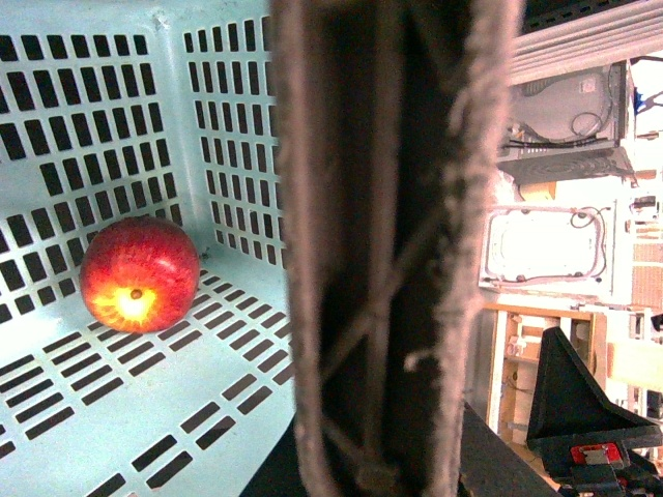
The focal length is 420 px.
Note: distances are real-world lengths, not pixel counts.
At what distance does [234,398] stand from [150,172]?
0.582 ft

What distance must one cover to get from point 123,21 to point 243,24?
0.081 m

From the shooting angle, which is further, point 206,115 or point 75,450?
point 206,115

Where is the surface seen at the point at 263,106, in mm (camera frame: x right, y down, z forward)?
(-43, -95, 268)

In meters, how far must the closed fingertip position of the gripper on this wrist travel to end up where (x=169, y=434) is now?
0.178

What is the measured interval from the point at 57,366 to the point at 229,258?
0.456ft

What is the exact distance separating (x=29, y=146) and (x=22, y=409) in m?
0.156

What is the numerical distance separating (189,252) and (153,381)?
0.279ft

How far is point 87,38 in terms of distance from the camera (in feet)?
0.835

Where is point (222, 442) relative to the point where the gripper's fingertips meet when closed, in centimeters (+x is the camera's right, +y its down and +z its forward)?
(-6.7, 8.1, 12.0)

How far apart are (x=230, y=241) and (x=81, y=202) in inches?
4.29

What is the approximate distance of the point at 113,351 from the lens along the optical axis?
0.908ft

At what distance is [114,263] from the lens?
9.73 inches

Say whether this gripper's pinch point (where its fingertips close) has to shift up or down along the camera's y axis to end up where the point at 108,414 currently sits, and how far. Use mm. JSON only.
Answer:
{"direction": "down", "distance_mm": 72}

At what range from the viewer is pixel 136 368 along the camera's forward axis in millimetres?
265

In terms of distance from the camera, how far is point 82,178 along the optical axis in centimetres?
27.6

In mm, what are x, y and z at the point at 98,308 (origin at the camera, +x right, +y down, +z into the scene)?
(-140, 33, 248)

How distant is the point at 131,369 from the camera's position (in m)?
0.264

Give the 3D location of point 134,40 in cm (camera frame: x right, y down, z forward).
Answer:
(-13.1, -14.2, 27.3)

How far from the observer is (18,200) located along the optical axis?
0.829 feet

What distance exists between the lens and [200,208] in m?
0.339

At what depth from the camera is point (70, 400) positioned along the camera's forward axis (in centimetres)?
24.4
